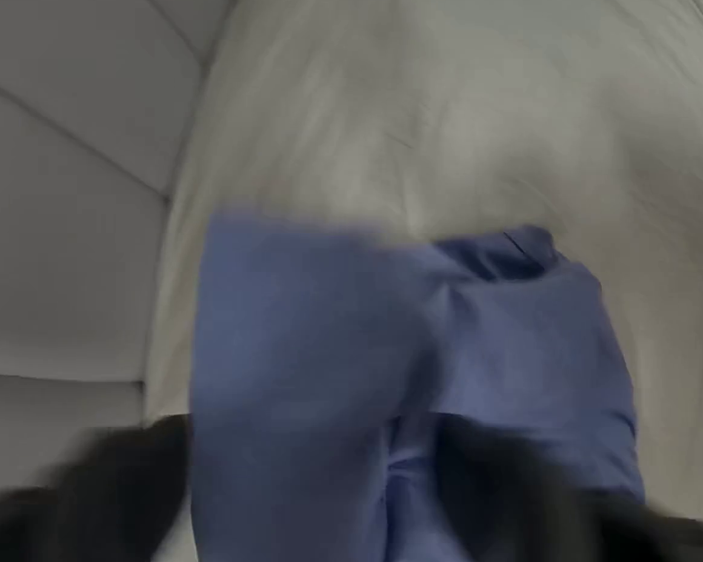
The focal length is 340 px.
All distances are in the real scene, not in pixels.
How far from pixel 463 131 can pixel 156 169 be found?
23.4cm

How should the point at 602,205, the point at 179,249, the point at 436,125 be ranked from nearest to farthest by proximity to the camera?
the point at 602,205 → the point at 436,125 → the point at 179,249

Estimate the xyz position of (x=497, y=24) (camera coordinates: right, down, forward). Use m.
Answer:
(0.123, -0.201, 0.210)

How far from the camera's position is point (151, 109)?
0.23 metres

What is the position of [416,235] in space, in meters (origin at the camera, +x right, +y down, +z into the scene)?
(0.038, -0.026, 0.195)

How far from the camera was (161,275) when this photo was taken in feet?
0.78

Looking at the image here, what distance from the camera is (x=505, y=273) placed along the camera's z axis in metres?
0.18

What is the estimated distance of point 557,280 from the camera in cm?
16.6

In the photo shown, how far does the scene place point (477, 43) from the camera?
0.21 meters

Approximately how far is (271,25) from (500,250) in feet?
0.97

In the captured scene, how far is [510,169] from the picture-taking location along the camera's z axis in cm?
18.9

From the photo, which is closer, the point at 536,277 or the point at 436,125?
the point at 536,277

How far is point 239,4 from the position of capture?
0.30m

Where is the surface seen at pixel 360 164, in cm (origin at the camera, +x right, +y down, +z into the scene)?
(0.7, -7.5, 21.3)

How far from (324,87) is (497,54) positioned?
134 mm

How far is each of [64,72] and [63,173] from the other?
0.07m

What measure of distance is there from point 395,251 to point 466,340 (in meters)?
0.06

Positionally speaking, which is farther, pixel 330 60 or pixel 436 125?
pixel 330 60

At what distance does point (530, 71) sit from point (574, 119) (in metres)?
0.05

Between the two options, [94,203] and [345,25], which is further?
[345,25]

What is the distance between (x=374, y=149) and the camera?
21.3 cm

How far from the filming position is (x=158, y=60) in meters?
0.23

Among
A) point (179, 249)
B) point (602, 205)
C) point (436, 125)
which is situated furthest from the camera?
point (179, 249)
